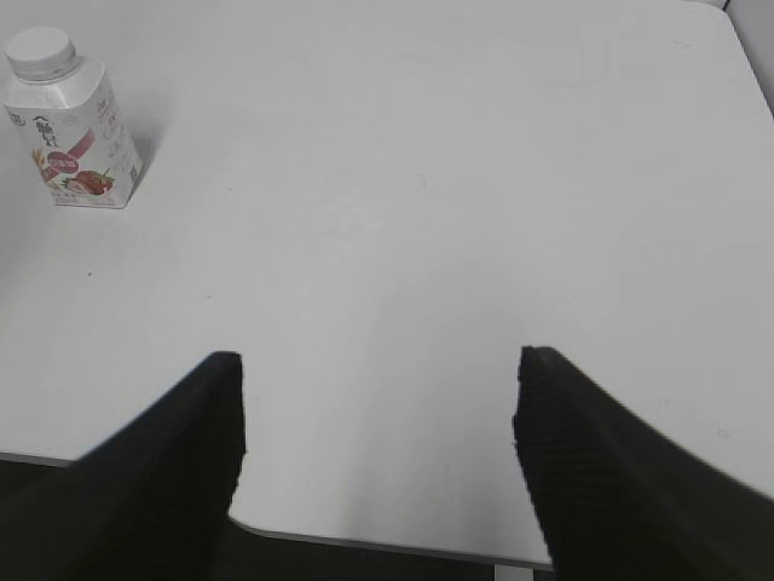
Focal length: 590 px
Suppose a robot drags the cap at 41,53 a little to the left. Relative to the image, is that away from the centre or toward the centre?
away from the centre
In a selfie-style mirrored version of this photo, is the bottle at 57,97 on the left side?
no
Is nudging the bottle at 57,97 to the left in the camera frame the way to close the gap between it and the gripper?
no
